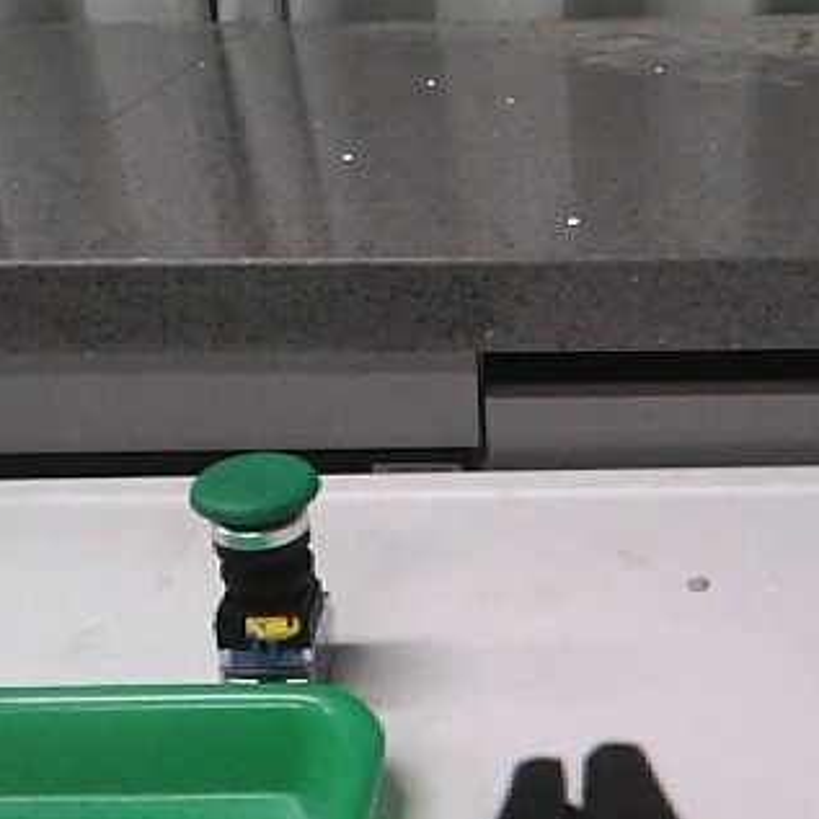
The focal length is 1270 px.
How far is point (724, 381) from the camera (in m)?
0.554
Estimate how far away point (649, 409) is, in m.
0.552
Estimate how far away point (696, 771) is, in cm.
38.6
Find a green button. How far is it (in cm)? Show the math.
Pixel: (257, 489)
Edge pixels: (192, 490), (316, 490)
Apparent size = 316 - 192 = 124 px
True size ~ 3.7 cm
Distance from the camera = focal length * true size / apparent size = 1270 * 3.7 / 124 = 37.9 cm
